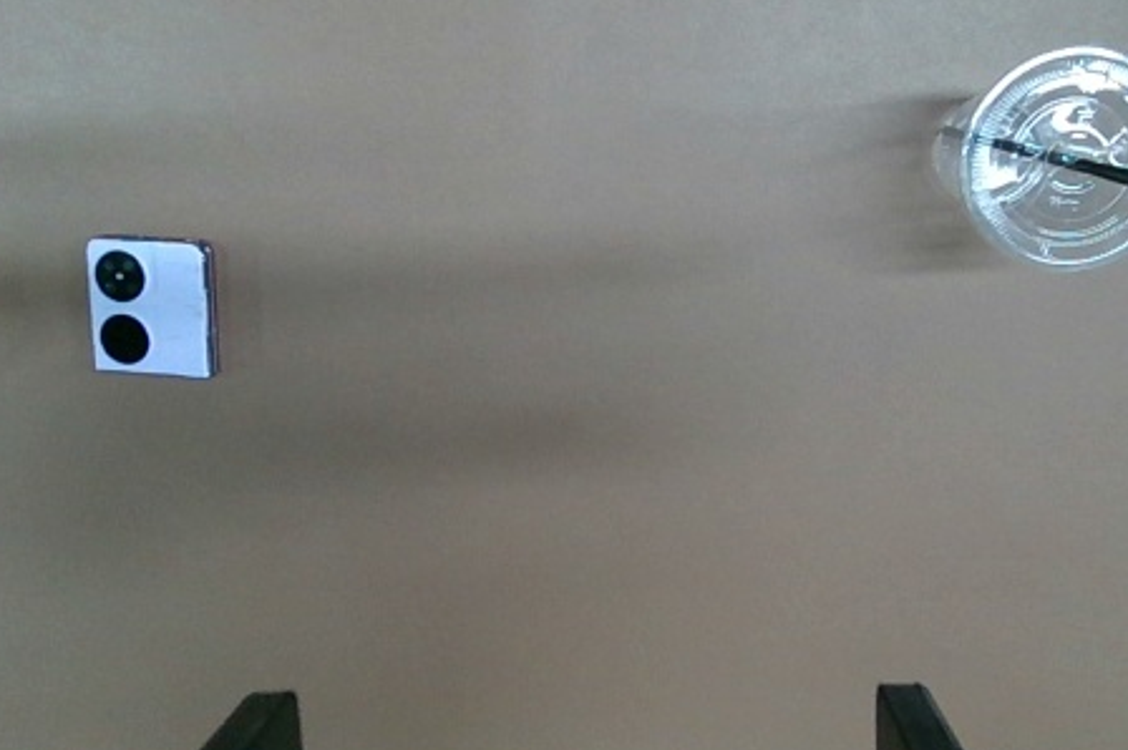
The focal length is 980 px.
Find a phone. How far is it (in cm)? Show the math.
Location: (152, 303)
Edges: (152, 240), (152, 373)
Size in pixels = 373 − 240 = 133 px
True size ≈ 8.4 cm
Distance = focal length × true size / size in pixels = 980 × 8.4 / 133 = 61.9 cm
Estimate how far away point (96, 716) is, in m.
0.690
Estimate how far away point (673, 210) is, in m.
0.584
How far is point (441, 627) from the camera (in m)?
0.657
